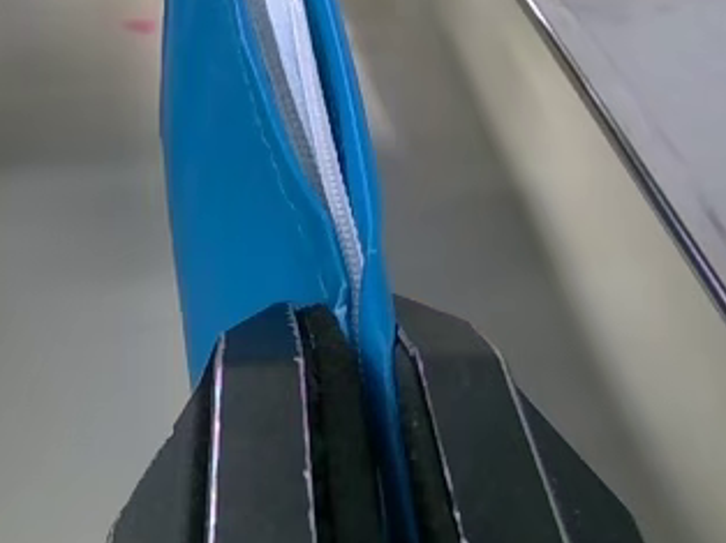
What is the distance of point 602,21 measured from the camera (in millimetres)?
270

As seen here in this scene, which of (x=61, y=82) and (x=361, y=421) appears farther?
(x=61, y=82)

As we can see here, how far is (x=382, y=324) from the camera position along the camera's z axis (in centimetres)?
8.2

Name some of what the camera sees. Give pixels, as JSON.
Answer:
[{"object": "blue fabric", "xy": [236, 160]}]

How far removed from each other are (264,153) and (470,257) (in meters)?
0.098

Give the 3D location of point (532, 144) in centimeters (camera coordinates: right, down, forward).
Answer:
(4.1, -3.2, 23.3)

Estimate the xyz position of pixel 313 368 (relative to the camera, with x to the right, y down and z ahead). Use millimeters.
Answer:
(-4, 8, 77)

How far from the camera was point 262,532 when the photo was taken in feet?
0.202

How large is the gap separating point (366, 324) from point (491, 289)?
0.117m

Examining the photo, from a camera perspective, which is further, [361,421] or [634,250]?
[634,250]

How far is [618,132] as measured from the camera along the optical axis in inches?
9.14

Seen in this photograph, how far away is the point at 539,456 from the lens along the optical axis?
70 mm

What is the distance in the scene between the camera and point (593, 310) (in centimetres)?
19.6

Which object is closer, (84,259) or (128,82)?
(84,259)

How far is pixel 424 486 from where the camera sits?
0.218 ft

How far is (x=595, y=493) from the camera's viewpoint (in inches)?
2.70

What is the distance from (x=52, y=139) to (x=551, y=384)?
13.1cm

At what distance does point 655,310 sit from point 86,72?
15.5cm
